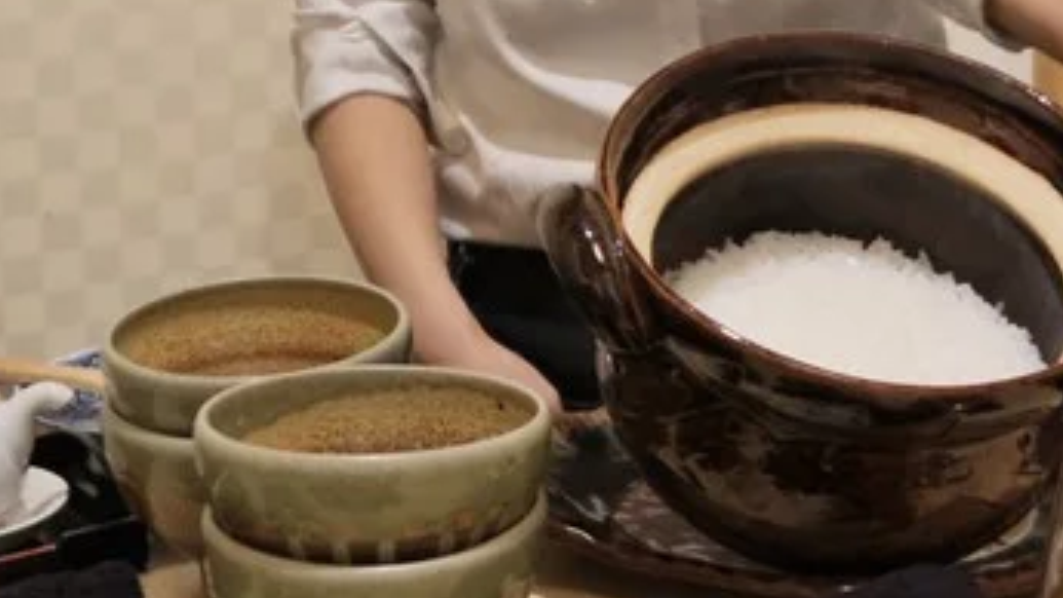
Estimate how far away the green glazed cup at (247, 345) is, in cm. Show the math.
Edge pixels: (106, 407), (399, 304)
Actual span ≈ 16.6 cm
Span in pixels = √((399 − 106)² + (407 − 304)²) = 311 px
Focal length ≈ 2400 px
Depth = focal length × actual span / span in pixels = 2400 × 16.6 / 311 = 128.1 cm
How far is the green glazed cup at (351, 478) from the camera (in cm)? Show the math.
Edge pixels: (193, 455), (551, 455)
Actual span ≈ 15.5 cm
Span in pixels = 551 − 193 = 358 px
Depth = focal length × actual span / span in pixels = 2400 × 15.5 / 358 = 103.9 cm
